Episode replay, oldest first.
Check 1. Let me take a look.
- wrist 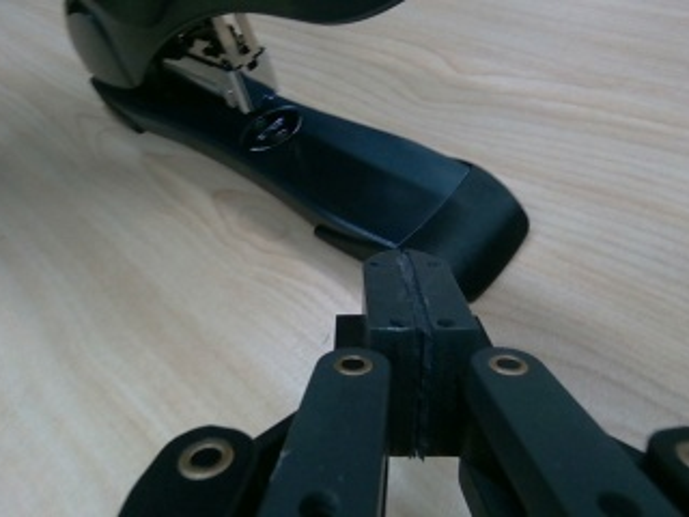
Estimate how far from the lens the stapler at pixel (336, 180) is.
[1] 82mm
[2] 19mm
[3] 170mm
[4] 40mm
3
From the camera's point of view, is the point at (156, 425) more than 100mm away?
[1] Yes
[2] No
1
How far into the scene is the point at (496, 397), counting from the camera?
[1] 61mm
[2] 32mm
1
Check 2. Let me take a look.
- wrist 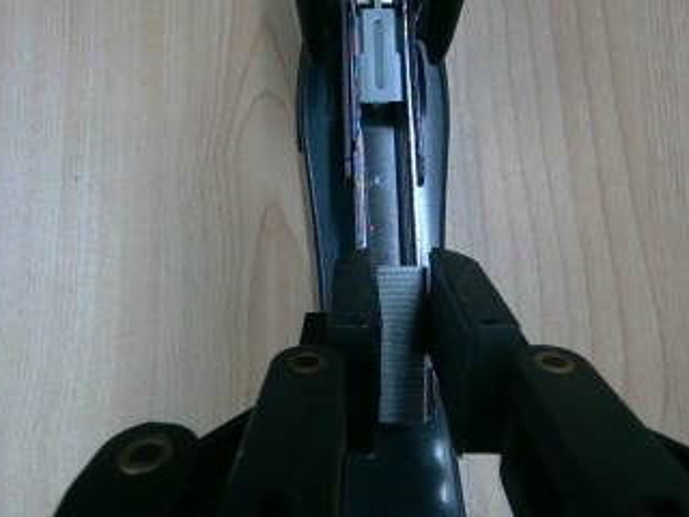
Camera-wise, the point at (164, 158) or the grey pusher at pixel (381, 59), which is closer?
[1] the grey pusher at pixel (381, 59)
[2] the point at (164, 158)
1
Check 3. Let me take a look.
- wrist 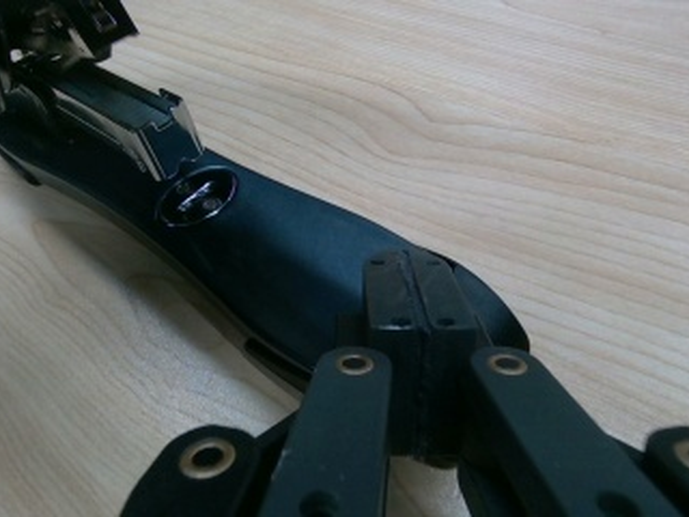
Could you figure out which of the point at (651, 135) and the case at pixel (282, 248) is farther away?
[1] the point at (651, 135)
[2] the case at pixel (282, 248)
1
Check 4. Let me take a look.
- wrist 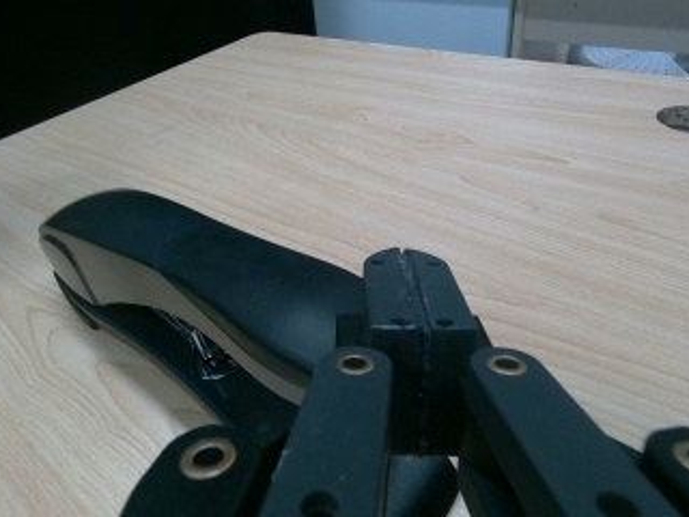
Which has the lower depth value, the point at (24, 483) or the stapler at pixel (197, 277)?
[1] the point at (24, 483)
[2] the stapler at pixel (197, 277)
2
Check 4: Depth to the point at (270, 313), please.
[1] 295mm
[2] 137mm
2
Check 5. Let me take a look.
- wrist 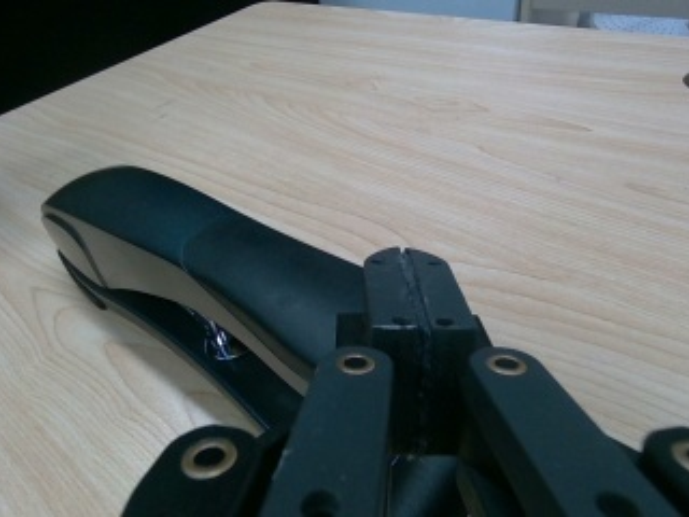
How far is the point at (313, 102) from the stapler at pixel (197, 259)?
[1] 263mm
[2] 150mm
1
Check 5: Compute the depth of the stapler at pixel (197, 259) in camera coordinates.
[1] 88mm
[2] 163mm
2
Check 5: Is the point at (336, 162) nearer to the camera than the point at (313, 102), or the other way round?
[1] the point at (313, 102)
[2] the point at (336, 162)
2
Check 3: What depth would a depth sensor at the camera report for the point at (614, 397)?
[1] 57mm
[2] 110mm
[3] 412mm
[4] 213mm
2
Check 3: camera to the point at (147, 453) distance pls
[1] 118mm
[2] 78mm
1
